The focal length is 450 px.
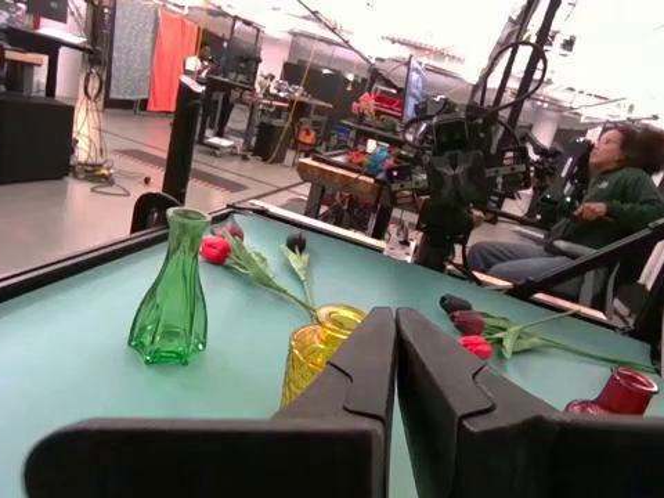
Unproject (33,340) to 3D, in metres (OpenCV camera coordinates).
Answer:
(-0.245, 0.076, 0.379)

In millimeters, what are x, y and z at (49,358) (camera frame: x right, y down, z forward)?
(-224, 87, 364)

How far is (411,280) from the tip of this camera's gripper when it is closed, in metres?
0.632

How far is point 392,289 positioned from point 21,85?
376.2cm

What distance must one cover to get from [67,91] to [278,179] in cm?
218.7

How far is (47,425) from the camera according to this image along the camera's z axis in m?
0.304

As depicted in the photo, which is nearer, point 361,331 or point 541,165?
point 361,331

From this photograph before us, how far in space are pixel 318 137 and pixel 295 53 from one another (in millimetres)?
1004

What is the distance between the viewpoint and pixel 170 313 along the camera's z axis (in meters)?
0.382

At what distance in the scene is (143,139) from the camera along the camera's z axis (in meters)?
5.459

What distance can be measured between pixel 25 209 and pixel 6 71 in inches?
46.70

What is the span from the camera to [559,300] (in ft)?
2.561

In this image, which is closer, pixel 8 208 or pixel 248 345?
pixel 248 345

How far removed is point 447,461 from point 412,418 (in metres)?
0.020

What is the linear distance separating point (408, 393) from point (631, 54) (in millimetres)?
5529

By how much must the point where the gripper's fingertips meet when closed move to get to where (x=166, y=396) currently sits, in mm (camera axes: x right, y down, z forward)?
(-145, 95, 247)

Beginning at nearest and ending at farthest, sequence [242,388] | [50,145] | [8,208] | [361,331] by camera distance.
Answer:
[361,331] < [242,388] < [8,208] < [50,145]

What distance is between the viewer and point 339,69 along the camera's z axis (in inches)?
206.20

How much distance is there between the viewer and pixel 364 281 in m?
0.675

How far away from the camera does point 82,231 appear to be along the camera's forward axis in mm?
2765

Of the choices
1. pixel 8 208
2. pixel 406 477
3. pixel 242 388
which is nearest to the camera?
pixel 406 477

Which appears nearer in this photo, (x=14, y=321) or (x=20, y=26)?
(x=14, y=321)

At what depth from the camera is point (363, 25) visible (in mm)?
5030

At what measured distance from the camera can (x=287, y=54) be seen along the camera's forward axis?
5.349 meters

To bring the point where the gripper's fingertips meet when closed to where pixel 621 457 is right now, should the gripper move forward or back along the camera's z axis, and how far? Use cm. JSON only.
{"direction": "back", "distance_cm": 7.5}

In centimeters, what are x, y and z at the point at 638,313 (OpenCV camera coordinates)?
(50.6, 10.6, 70.5)

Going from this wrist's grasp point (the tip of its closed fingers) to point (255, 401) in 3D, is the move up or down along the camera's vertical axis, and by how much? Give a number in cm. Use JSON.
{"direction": "down", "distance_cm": 10.6}
